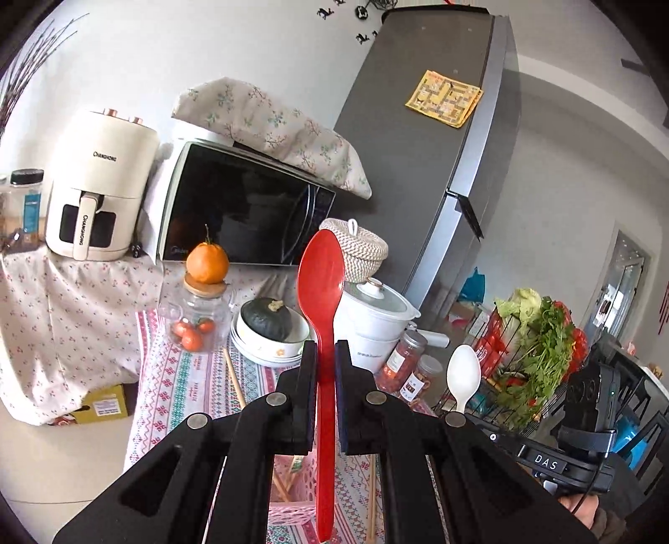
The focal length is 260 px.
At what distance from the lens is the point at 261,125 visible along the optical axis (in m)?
0.441

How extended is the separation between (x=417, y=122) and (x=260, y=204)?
632 mm

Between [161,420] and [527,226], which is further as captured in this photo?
[527,226]

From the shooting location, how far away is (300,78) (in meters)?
0.750

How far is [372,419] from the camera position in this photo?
7.1 centimetres

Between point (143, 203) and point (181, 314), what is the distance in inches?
11.91

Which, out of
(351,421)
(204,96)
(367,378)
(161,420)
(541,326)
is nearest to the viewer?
(351,421)

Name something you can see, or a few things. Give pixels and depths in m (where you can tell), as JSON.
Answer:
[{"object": "red spoon", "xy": [321, 276], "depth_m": 0.125}, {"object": "orange", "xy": [207, 264], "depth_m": 0.409}, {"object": "pink utensil basket", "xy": [293, 509]}, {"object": "microwave", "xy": [247, 209], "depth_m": 0.556}]

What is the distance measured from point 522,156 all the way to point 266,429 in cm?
364.4

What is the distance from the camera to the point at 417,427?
0.201ft

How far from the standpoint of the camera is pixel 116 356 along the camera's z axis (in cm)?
46.3

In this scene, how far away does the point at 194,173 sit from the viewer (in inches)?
16.24

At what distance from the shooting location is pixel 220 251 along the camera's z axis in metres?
0.433

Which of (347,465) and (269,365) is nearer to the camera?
(347,465)

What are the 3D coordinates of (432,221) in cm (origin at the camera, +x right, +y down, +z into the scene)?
(33.0, -19.0, 73.5)

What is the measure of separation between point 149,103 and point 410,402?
3.422 ft

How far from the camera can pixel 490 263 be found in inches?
101.35

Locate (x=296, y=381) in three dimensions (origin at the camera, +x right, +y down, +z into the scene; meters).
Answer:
(-0.012, 0.038, 0.093)
